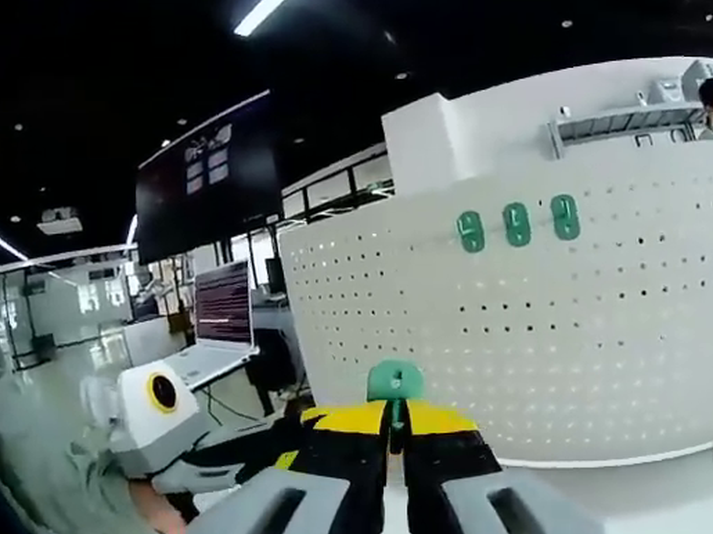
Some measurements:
Distance of the green hook assembly at pixel (395, 382) from the lens in feet?
0.4 feet
Compare the point at (586, 127) with the point at (366, 40): which one is closer to the camera?
The point at (586, 127)
Which would the camera see as farther away: the point at (384, 408) or the point at (424, 115)?
The point at (424, 115)
Please give distance of the point at (384, 408) from the point at (240, 42). (in feet)
8.4 feet
The point at (478, 186) — depth in feet?
0.9 feet
the depth at the point at (602, 72) in feet?
4.9 feet
Work out how far the point at (240, 42) is from the camera's viewpoint. (in feet)
5.5 feet
